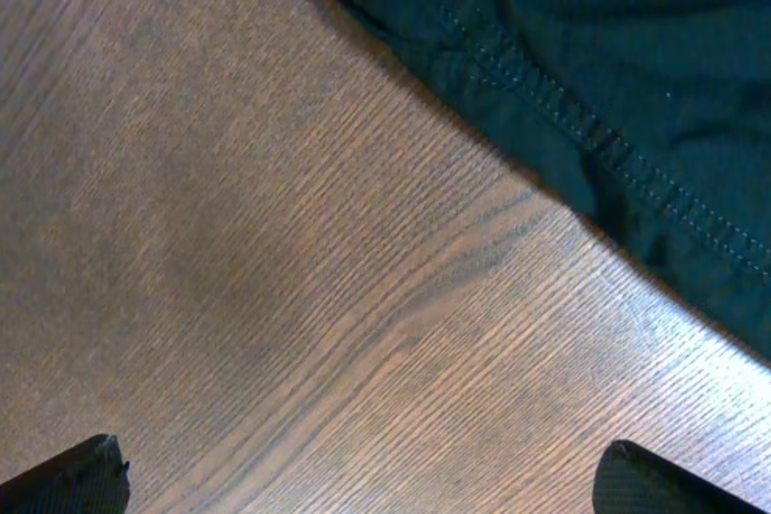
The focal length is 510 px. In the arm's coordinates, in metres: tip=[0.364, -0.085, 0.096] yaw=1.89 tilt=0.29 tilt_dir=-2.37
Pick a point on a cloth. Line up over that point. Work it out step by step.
Cloth: at (673, 103)
Spot straight below the gripper: (396, 321)
Offset right in the picture ≈ 0.093 m
Offset up in the picture ≈ 0.081 m
Picture right, in the arm's axes = (cos(yaw), sin(yaw)) = (cos(1.89), sin(1.89)) = (-0.314, 0.949)
Picture up, in the arm's axes = (-sin(yaw), cos(yaw)) = (-0.949, -0.314)
Move = offset right * picture right + offset up * picture up = 0.093 * (-0.314, 0.949) + 0.081 * (-0.949, -0.314) = (-0.106, 0.063) m
Target = tip + move = (0.364, -0.085) + (-0.106, 0.063) = (0.258, -0.022) m
Distance to move = sqrt((-0.106)^2 + 0.063^2) = 0.123 m
Lined up before the move (within 0.02 m)? 0.123 >= 0.02, so no
